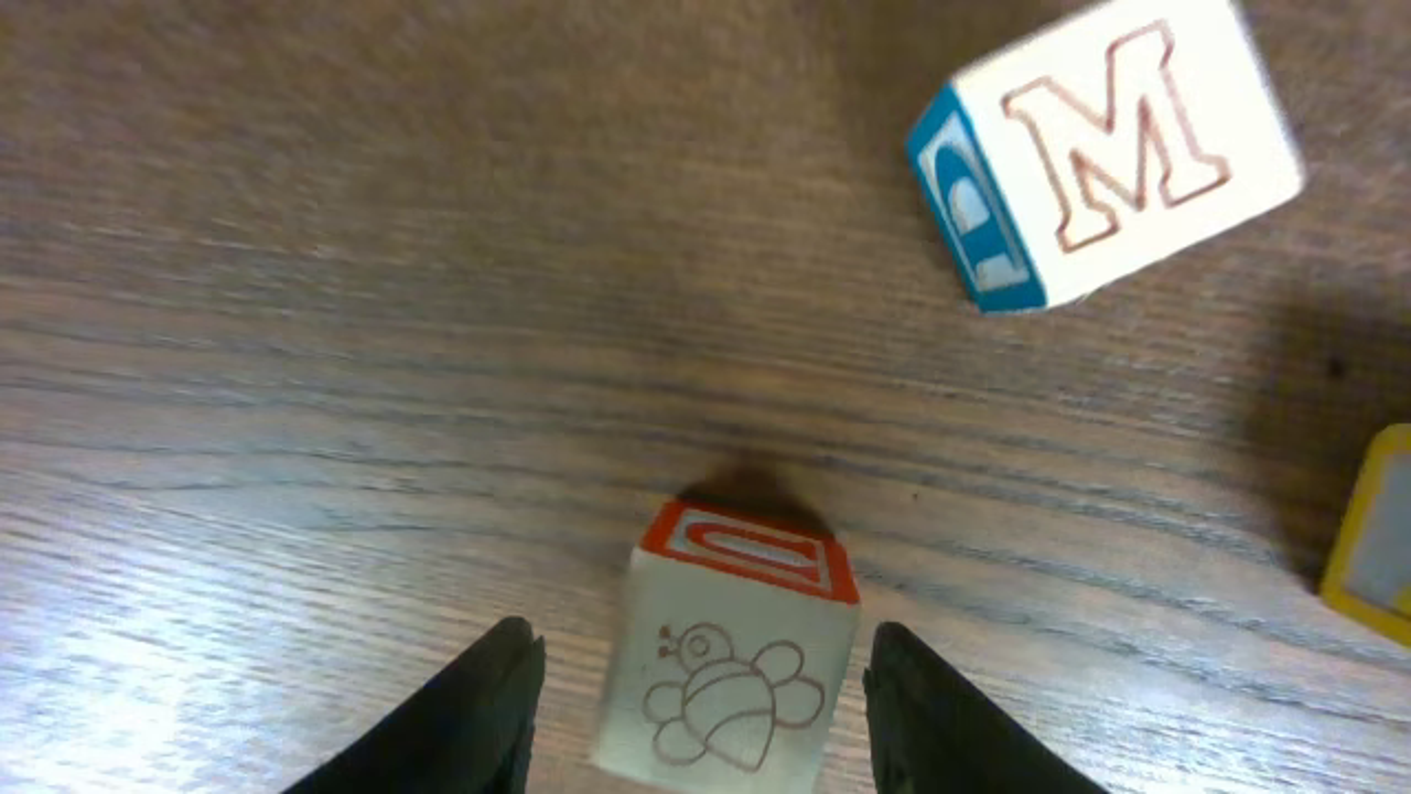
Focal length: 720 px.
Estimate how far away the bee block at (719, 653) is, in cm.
9.2
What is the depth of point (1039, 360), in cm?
11.4
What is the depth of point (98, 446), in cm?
13.1
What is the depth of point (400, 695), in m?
0.129
